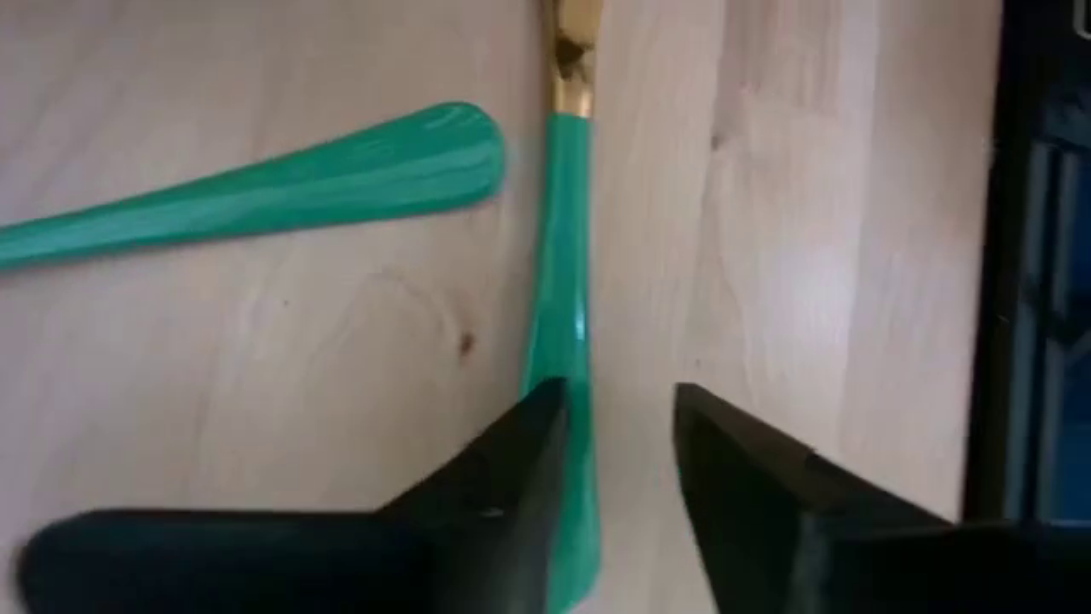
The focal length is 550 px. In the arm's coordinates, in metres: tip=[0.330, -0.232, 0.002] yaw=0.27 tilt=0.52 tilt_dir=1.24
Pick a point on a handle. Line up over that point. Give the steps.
Handle: pixel (563, 341)
Where the gripper would land: (601, 408)
Offset right in the image ≈ -0.010 m
Offset up in the image ≈ 0.013 m
Image right, in the arm's axes = (cos(yaw), sin(yaw)) = (cos(0.27), sin(0.27)) = (0.964, 0.267)
Image up, in the arm's axes = (-sin(yaw), cos(yaw)) = (-0.267, 0.964)
Move = offset right × image right + offset up × image up = -0.010 × (0.964, 0.267) + 0.013 × (-0.267, 0.964) = (-0.013, 0.010) m
New position = tip + move = (0.330, -0.232) + (-0.013, 0.010) = (0.317, -0.222) m
Distance to move = √((-0.013)² + 0.010²) = 0.016 m
Lined up to begin with (within 0.02 m)? 0.016 < 0.02, so yes
